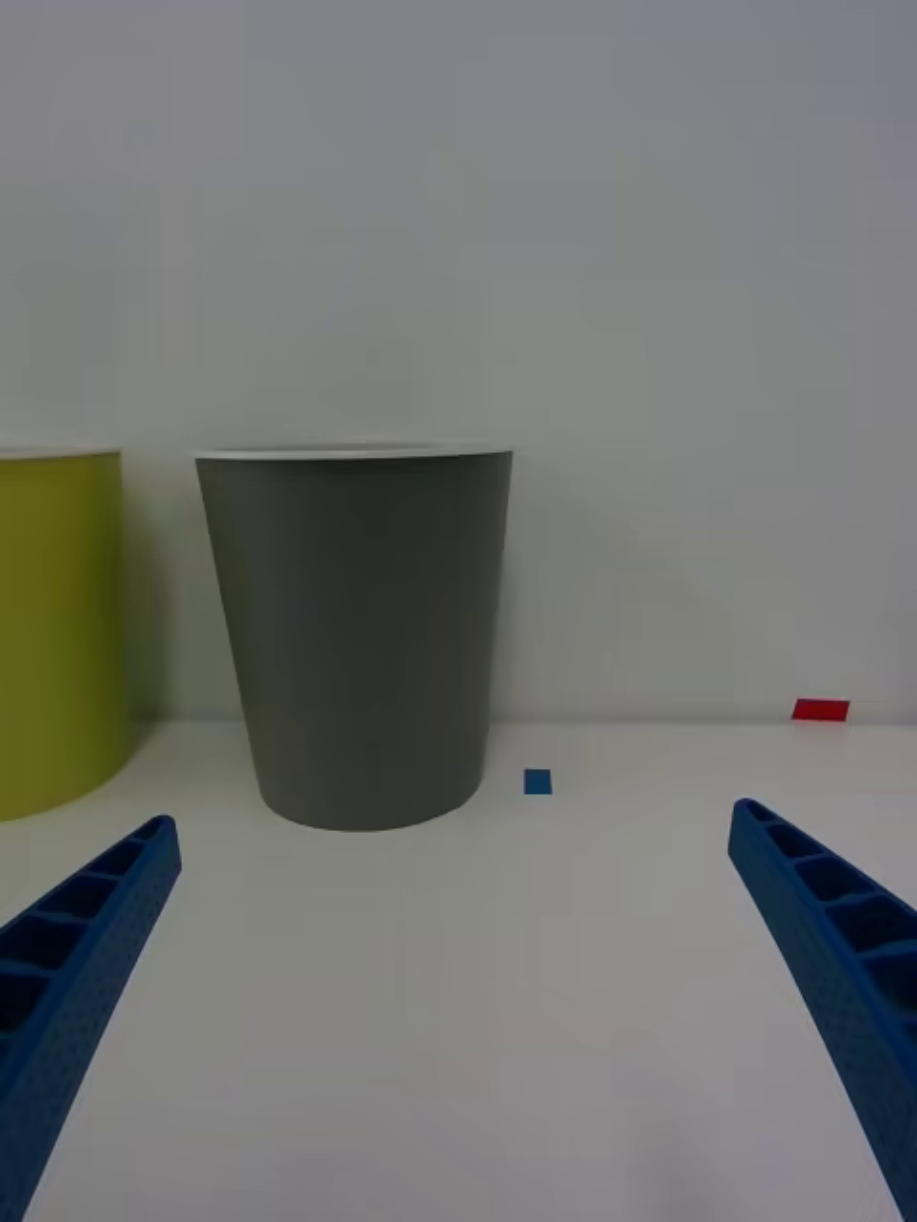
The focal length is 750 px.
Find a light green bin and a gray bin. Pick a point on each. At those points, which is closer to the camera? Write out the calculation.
Light green bin: at (58, 631), depth ≈ 46.2 cm
Gray bin: at (362, 640), depth ≈ 41.5 cm
Comparison: 41.5 < 46.2
Answer: gray bin
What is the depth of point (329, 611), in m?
0.41
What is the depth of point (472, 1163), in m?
0.25
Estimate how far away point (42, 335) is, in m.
0.55
